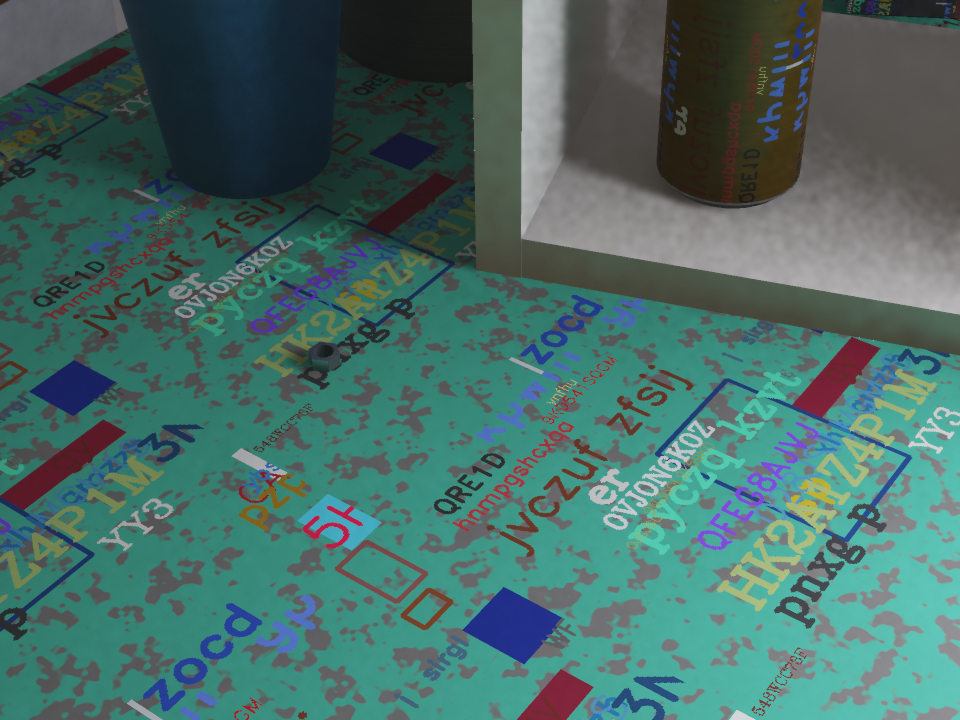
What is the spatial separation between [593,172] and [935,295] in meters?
0.136

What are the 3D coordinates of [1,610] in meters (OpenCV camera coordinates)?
(-0.137, 0.072, 0.469)

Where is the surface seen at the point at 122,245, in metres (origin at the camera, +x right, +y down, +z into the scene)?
(-0.133, -0.043, 0.608)

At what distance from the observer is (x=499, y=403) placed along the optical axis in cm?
53.7

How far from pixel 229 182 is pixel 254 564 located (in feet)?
0.639

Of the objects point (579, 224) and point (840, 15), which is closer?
point (579, 224)

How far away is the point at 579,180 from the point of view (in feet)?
1.995

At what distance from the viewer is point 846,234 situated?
22.81 inches

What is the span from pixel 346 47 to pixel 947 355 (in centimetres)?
30.3

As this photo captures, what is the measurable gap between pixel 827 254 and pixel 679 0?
0.102 m

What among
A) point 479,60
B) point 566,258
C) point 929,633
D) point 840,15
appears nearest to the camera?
point 929,633

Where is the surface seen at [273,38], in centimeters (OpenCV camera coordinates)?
(-7.4, -11.5, 58.2)

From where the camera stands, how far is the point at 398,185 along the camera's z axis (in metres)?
0.638

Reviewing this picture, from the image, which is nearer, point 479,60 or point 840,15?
point 479,60

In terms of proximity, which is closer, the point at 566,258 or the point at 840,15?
the point at 566,258

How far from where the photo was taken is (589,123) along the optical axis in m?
0.639

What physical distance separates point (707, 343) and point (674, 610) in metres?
0.123

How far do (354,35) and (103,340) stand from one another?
0.208m

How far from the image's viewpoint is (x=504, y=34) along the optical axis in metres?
0.530

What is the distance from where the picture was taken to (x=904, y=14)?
73.8 centimetres

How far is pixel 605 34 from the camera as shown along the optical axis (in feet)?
2.146

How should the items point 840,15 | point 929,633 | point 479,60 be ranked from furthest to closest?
point 840,15
point 479,60
point 929,633

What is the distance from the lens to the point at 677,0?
55.3 cm
